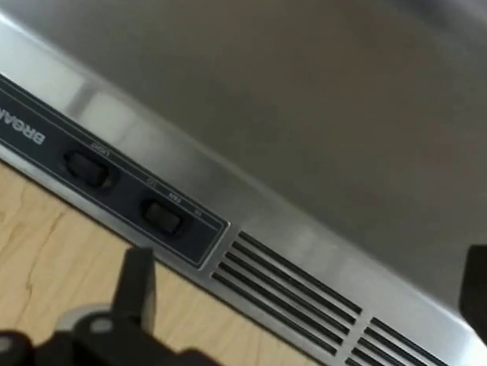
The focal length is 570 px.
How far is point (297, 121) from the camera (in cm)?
27.9
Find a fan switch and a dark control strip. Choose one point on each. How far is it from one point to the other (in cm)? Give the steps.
Fan switch: at (161, 218), depth ≈ 29.8 cm
Dark control strip: at (127, 188), depth ≈ 29.9 cm
Gap in the image plane ≈ 2.4 cm
Depth gap = 29.9 − 29.8 = 0.1 cm
Straight-line distance = √(gap in the image plane² + depth gap²) = √(2.4² + 0.1²) = 2.4 cm
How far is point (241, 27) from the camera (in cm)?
26.5
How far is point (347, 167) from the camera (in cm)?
28.3
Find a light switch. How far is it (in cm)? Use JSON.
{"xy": [87, 168], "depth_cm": 29.6}
